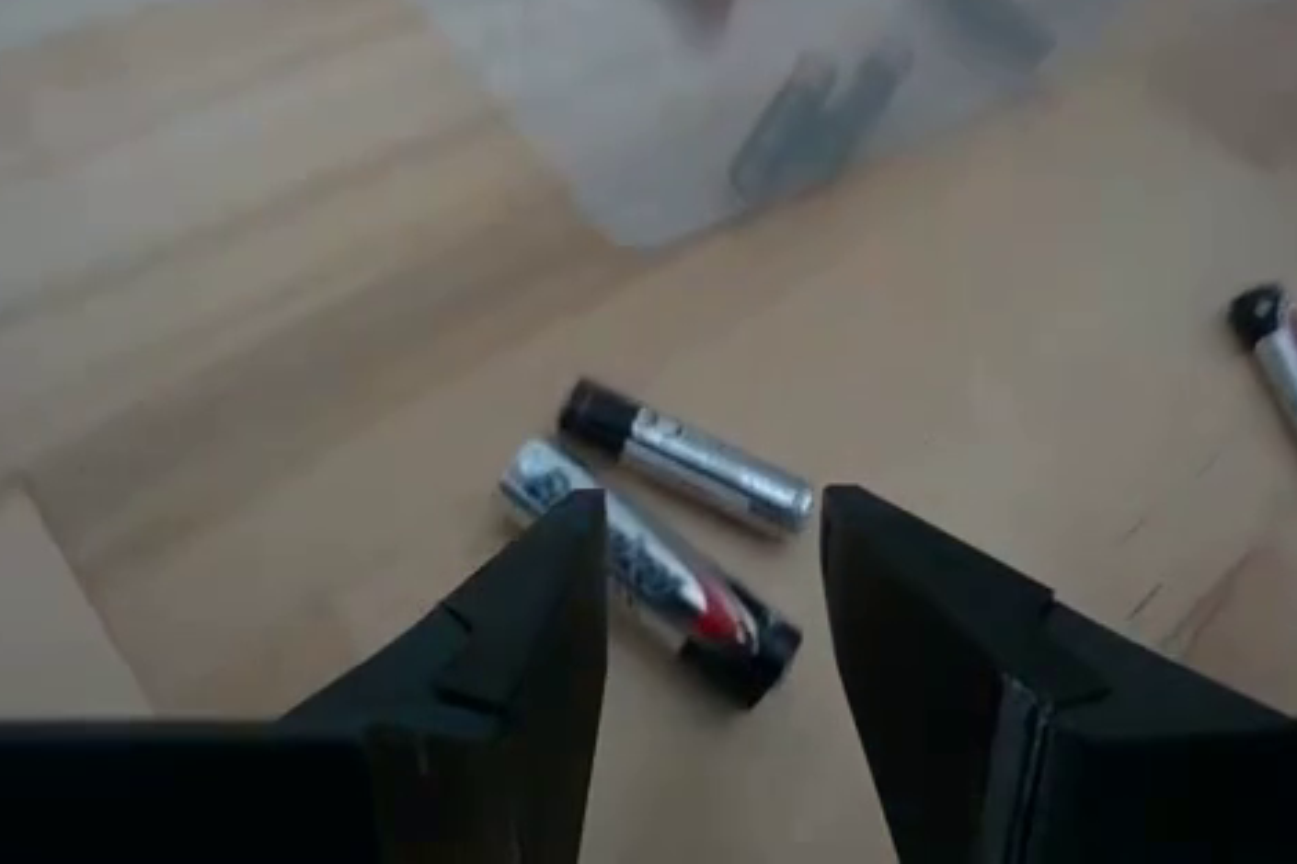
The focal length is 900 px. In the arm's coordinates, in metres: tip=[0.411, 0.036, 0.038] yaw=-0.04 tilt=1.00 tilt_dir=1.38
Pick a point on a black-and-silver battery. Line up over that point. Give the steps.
Black-and-silver battery: at (721, 630)
Going straight down, the gripper lands at: (652, 605)
Gap right in the image ≈ 0.010 m
Gap up in the image ≈ -0.004 m
Image right, in the arm's axes = (cos(yaw), sin(yaw)) = (cos(-0.04), sin(-0.04)) = (0.999, -0.040)
Image up, in the arm's axes = (-sin(yaw), cos(yaw)) = (0.040, 0.999)
Move = gap right · image right + gap up · image up = 0.010 · (0.999, -0.040) + (-0.004) · (0.040, 0.999) = (0.010, -0.004) m
New position = tip + move = (0.411, 0.036) + (0.010, -0.004) = (0.421, 0.032) m
Length of the move = √(0.010² + (-0.004)²) = 0.011 m
Already lined up (within 0.02 m)? 0.011 < 0.02, so yes
